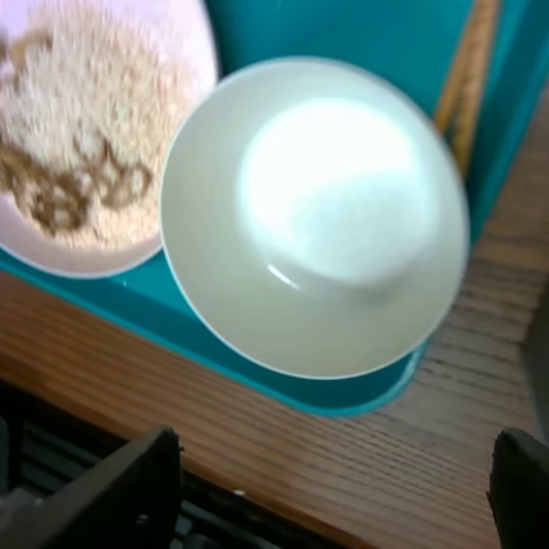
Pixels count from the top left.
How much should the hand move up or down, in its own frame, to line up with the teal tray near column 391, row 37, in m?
up by 0.075 metres

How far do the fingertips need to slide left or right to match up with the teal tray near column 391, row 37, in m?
right by 0.022 metres

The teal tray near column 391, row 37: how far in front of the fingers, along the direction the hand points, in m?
roughly 0.146 metres

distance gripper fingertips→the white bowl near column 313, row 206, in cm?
roughly 13.5 centimetres

